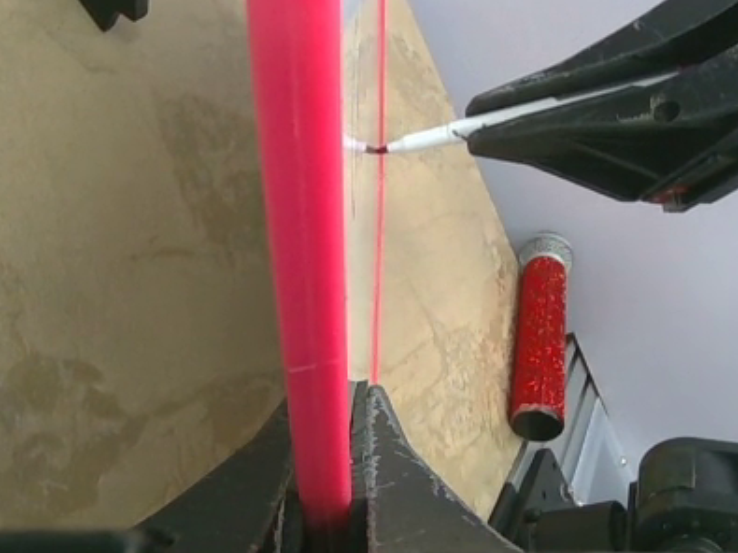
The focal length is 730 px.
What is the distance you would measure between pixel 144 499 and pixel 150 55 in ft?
0.632

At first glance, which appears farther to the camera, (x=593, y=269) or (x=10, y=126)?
(x=593, y=269)

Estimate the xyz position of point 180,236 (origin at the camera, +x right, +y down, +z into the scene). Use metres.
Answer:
(-0.079, -0.017, 0.305)

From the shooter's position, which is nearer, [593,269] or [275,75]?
[275,75]

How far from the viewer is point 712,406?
0.695 m

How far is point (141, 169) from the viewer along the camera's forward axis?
0.299 metres

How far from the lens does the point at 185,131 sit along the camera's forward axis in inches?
12.98

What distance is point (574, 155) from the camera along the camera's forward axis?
0.307 meters

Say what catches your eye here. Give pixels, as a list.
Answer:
- small glossy whiteboard [299, 202]

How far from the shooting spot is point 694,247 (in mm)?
655

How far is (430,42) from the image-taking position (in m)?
0.682

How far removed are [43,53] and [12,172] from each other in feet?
0.186

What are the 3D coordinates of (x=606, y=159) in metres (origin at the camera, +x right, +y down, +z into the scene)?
(0.099, -0.049, 0.303)

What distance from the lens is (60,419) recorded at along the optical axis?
0.232 metres

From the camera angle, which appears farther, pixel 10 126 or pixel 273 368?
pixel 273 368

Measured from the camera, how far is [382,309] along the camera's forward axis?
1.423 feet

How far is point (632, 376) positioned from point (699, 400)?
0.217ft

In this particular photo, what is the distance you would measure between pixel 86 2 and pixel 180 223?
97 mm
